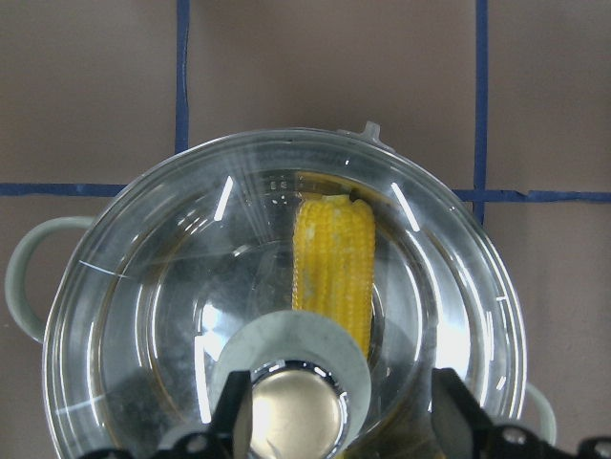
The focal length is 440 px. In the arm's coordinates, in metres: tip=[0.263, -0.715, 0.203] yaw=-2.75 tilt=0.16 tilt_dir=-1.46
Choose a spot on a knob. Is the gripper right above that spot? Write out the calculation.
Knob: at (296, 410)
Where the gripper would land: (339, 386)
Error right in the picture: about -0.015 m
Error up in the picture: about -0.007 m
Picture right, in the arm's axes = (cos(yaw), sin(yaw)) = (cos(-2.75), sin(-2.75)) = (-0.924, -0.382)
Picture up, in the arm's axes = (-sin(yaw), cos(yaw)) = (0.382, -0.924)
Move = error right * picture right + error up * picture up = -0.015 * (-0.924, -0.382) + (-0.007) * (0.382, -0.924) = (0.011, 0.012) m
Goal = tip + move = (0.263, -0.715) + (0.011, 0.012) = (0.274, -0.703) m
Length of the move = sqrt(0.011^2 + 0.012^2) = 0.016 m
Lined up (within 0.02 m)? 0.016 < 0.02, so yes
